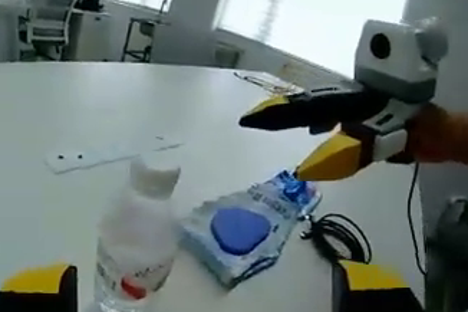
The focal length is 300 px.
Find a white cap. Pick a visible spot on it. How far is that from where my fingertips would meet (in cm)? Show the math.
Where the fingertips would meet: at (199, 251), depth ≈ 12.4 cm
White cap: at (154, 173), depth ≈ 17.8 cm
Ahead = object depth − fingertip depth = 17.8 − 12.4 = 5.4 cm
Right of the fingertips ≈ -2.8 cm
Down from the fingertips ≈ -2.8 cm
Distance = √(ahead² + right² + down²) = √(5.4² + (-2.8)² + (-2.8)²) = 6.7 cm
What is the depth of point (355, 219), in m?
0.553
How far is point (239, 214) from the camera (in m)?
0.445
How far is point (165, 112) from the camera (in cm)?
79.0
